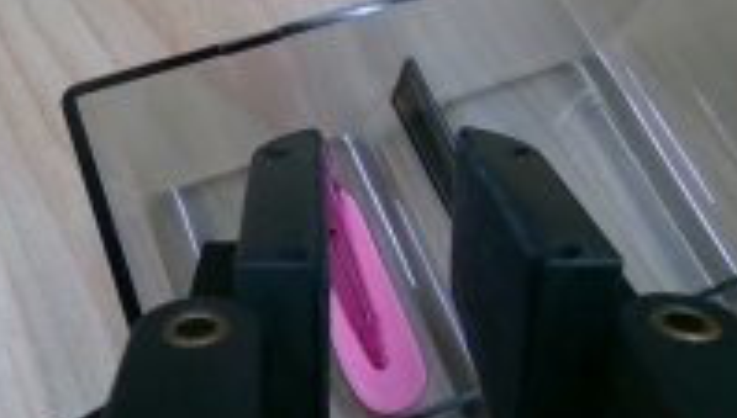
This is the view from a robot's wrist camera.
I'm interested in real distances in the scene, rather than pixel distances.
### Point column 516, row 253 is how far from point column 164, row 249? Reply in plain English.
Straight line: 9.9 centimetres.

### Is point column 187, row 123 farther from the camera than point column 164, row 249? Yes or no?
No.

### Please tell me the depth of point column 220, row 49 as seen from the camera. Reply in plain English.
Roughly 12.4 centimetres.

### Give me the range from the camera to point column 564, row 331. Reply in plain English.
It's roughly 7.6 centimetres from the lens.

